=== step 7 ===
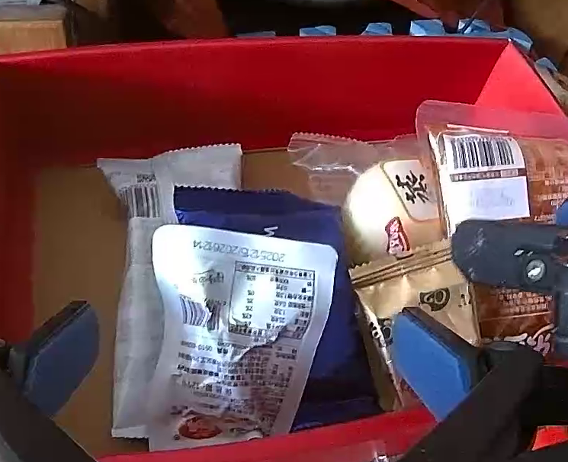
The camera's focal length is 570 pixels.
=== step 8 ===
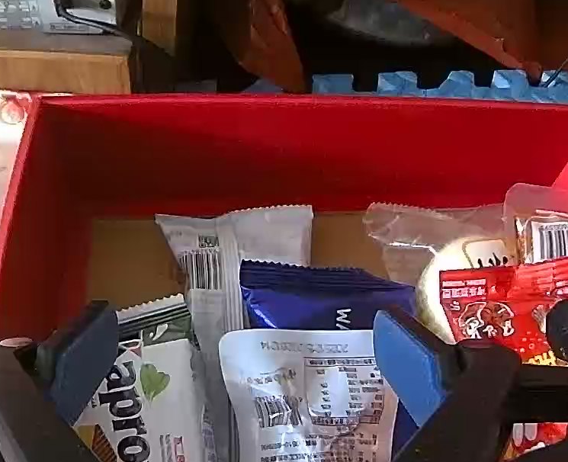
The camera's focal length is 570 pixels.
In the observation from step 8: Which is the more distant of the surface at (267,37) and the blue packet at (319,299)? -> The surface at (267,37), by depth.
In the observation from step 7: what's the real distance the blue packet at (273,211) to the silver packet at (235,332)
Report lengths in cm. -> I get 6.6 cm.
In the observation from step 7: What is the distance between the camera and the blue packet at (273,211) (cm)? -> It's roughly 24.7 cm from the lens.
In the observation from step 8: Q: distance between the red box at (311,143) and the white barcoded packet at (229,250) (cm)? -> Somewhere around 6.1 cm.
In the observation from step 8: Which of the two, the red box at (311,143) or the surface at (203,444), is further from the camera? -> The red box at (311,143), I'd say.
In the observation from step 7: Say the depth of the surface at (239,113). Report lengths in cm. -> Estimated at 28.8 cm.
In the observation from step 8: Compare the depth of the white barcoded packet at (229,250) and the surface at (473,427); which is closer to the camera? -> It looks like the surface at (473,427) is nearer.
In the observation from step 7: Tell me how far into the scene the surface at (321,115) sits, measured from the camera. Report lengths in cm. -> Looks like 30.4 cm.
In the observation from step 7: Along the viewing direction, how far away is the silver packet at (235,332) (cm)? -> Depth: 20.0 cm.
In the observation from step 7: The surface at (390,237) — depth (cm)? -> Approximately 23.7 cm.
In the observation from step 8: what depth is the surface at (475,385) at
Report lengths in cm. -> Estimated at 8.8 cm.
